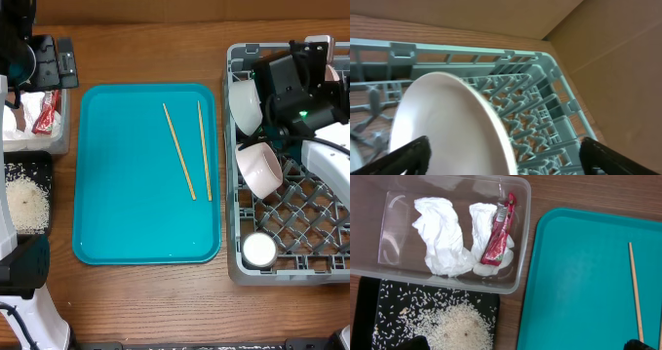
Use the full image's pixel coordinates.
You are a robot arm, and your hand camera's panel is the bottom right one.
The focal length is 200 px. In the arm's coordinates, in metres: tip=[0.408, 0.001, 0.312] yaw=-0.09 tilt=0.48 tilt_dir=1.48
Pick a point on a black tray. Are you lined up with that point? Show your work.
Black tray: at (364, 325)
Going straight down, the gripper lands at: (526, 297)
Error right in the picture ≈ -0.316 m
Error up in the picture ≈ -0.057 m
Picture right, in the arm's axes = (cos(yaw), sin(yaw)) = (cos(-0.09), sin(-0.09)) = (0.996, -0.090)
Picture up, in the arm's axes = (-sin(yaw), cos(yaw)) = (0.090, 0.996)
Move = error right × picture right + error up × picture up = -0.316 × (0.996, -0.090) + (-0.057) × (0.090, 0.996) = (-0.320, -0.028) m
New position = tip + move = (0.408, 0.001) + (-0.320, -0.028) = (0.088, -0.027) m
Length of the move = √((-0.320)² + (-0.028)²) = 0.321 m
Lined up (within 0.02 m)? 0.321 ≥ 0.02, so no
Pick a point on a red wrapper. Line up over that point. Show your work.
Red wrapper: at (496, 234)
Going straight down, the gripper lands at: (526, 297)
Error right in the picture ≈ -0.055 m
Error up in the picture ≈ 0.116 m
Picture right, in the arm's axes = (cos(yaw), sin(yaw)) = (cos(-0.09), sin(-0.09)) = (0.996, -0.090)
Picture up, in the arm's axes = (-sin(yaw), cos(yaw)) = (0.090, 0.996)
Move = error right × picture right + error up × picture up = -0.055 × (0.996, -0.090) + 0.116 × (0.090, 0.996) = (-0.044, 0.120) m
New position = tip + move = (0.408, 0.001) + (-0.044, 0.120) = (0.364, 0.121) m
Length of the move = √((-0.044)² + 0.120²) = 0.128 m
Already lined up (within 0.02 m)? 0.128 ≥ 0.02, so no
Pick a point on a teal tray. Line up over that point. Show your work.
Teal tray: at (576, 319)
Going straight down, the gripper lands at: (526, 297)
Error right in the picture ≈ 0.100 m
Error up in the picture ≈ -0.044 m
Picture right, in the arm's axes = (cos(yaw), sin(yaw)) = (cos(-0.09), sin(-0.09)) = (0.996, -0.090)
Picture up, in the arm's axes = (-sin(yaw), cos(yaw)) = (0.090, 0.996)
Move = error right × picture right + error up × picture up = 0.100 × (0.996, -0.090) + (-0.044) × (0.090, 0.996) = (0.096, -0.053) m
New position = tip + move = (0.408, 0.001) + (0.096, -0.053) = (0.504, -0.052) m
Length of the move = √(0.096² + (-0.053)²) = 0.110 m
Already lined up (within 0.02 m)? 0.110 ≥ 0.02, so no
